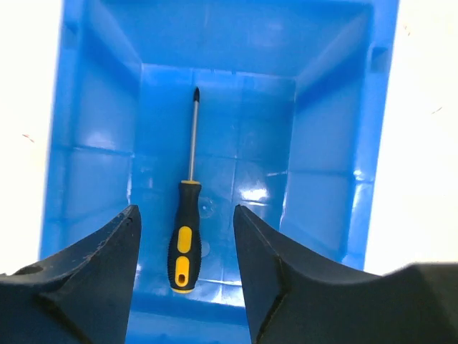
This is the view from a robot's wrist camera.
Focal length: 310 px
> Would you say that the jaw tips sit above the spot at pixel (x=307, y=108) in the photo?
No.
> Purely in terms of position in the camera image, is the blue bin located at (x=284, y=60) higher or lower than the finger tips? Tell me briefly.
In the camera image, the blue bin located at (x=284, y=60) appears higher than the finger tips.
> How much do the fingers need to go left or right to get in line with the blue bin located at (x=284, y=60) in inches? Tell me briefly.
That's 2.6 inches right.
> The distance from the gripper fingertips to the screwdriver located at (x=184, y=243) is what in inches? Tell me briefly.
Around 3.3 inches, I'd say.
